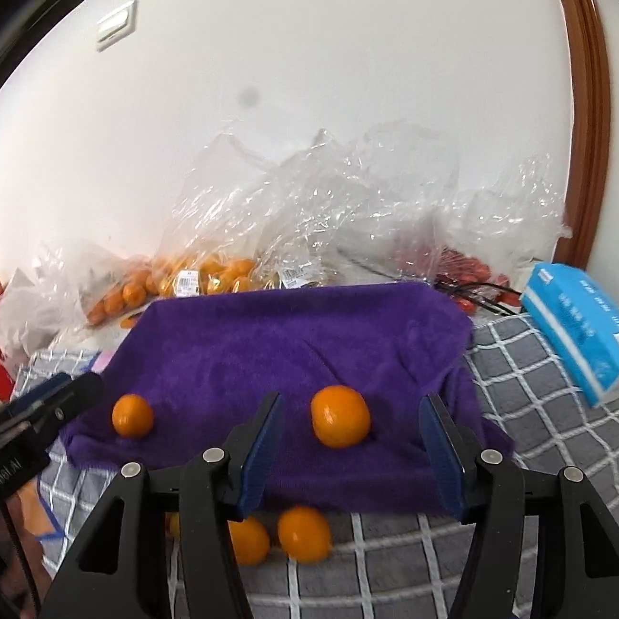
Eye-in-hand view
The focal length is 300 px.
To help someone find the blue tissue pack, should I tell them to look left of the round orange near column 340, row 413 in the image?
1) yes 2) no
2)
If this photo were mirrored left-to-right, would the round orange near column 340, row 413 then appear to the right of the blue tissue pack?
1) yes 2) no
1)
